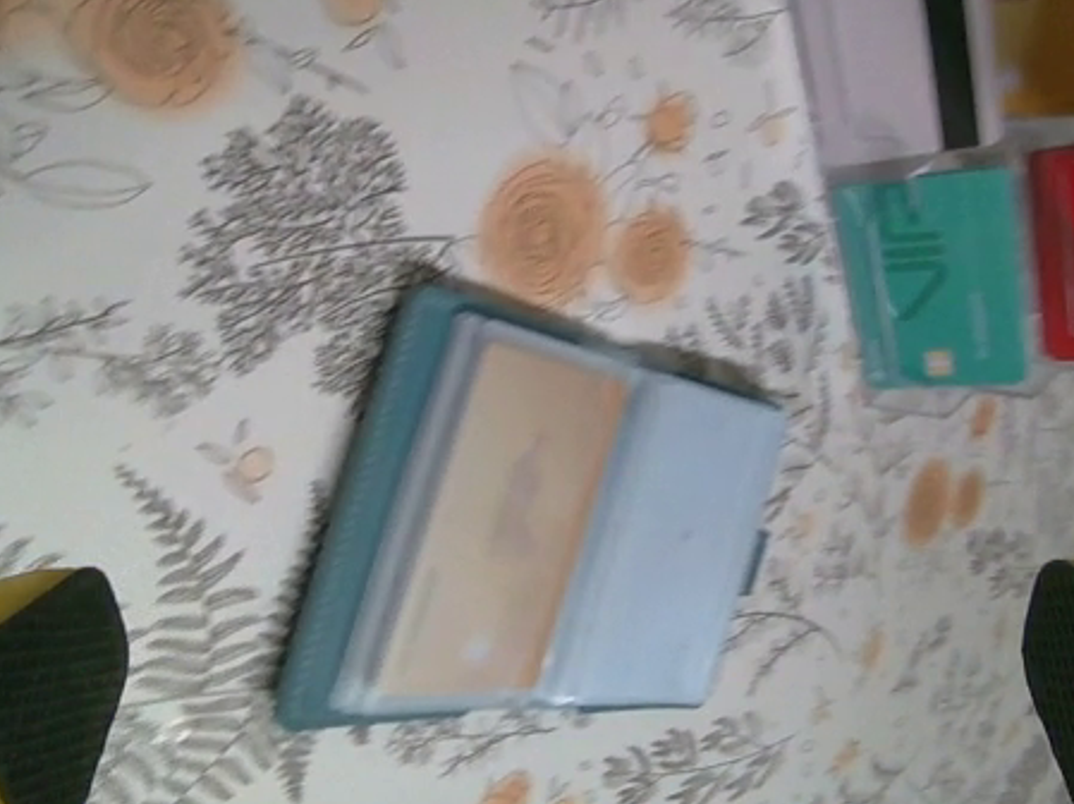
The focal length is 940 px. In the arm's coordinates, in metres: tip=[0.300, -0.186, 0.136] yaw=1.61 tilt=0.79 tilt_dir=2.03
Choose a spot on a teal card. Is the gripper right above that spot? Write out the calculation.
Teal card: at (931, 242)
Spot straight below the gripper: (151, 377)
Error right in the picture ≈ 0.247 m
Error up in the picture ≈ 0.005 m
Picture right, in the arm's axes = (cos(yaw), sin(yaw)) = (cos(1.61), sin(1.61)) = (-0.039, 0.999)
Picture up, in the arm's axes = (-sin(yaw), cos(yaw)) = (-0.999, -0.039)
Move = error right * picture right + error up * picture up = 0.247 * (-0.039, 0.999) + 0.005 * (-0.999, -0.039) = (-0.015, 0.247) m
New position = tip + move = (0.300, -0.186) + (-0.015, 0.247) = (0.285, 0.061) m
Length of the move = sqrt((-0.015)^2 + 0.247^2) = 0.247 m
Lined up (within 0.02 m)? 0.247 >= 0.02, so no
